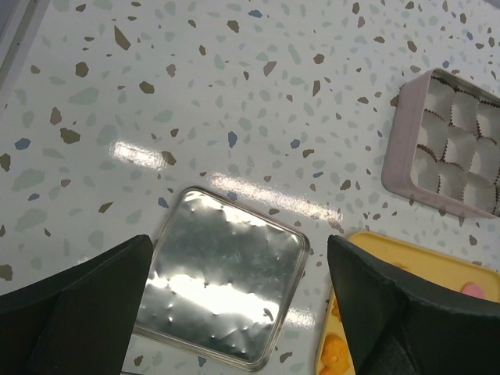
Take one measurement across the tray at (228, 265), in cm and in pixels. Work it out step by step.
True size ≈ 18.7 cm
Edges: (192, 353), (248, 208)
Size in the image = √((248 − 192)² + (353 − 208)²) = 155 px
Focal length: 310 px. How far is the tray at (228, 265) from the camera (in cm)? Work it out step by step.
Distance = focal length × true size ÷ size in the image = 310 × 18.7 ÷ 155 = 37.4 cm
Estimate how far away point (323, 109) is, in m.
0.438
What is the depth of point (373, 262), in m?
0.104
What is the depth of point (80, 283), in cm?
8.6
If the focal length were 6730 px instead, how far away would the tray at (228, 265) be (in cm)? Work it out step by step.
Distance = focal length × true size ÷ size in the image = 6730 × 18.7 ÷ 155 = 811.9 cm
